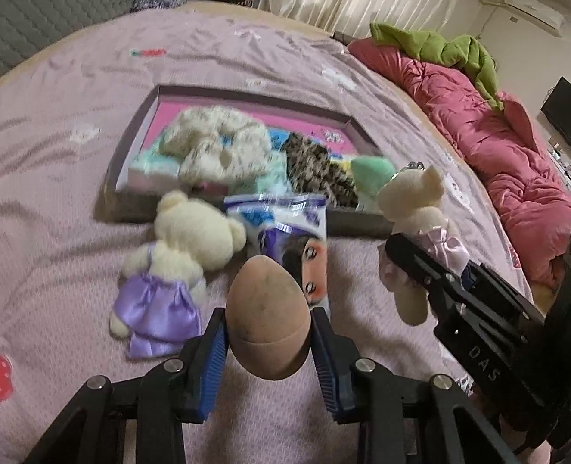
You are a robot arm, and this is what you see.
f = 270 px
[request] I'd like to know the distance between the surface at (148, 264) and the surface at (307, 415). Give it in millimeters. Number only.
[reply] 143
[request] I'd like to know how much farther the surface at (161, 41) is than the surface at (307, 415) from where the camera is. Give it in millimeters. Number only.
[reply] 293
[request] between the surface at (466, 169) and the surface at (165, 402) which is further from camera
[reply] surface at (466, 169)
[request] Work out how far the surface at (148, 264) is from the camera's viewpoint. Give it in millimeters. Number only.
[reply] 149
[request] Between the surface at (166, 246) and the surface at (419, 124), what's closest to the camera?
[reply] surface at (166, 246)
[request] Tell me the distance between the surface at (161, 41) and the surface at (166, 246). Give it in millimeters. Number only.
[reply] 567
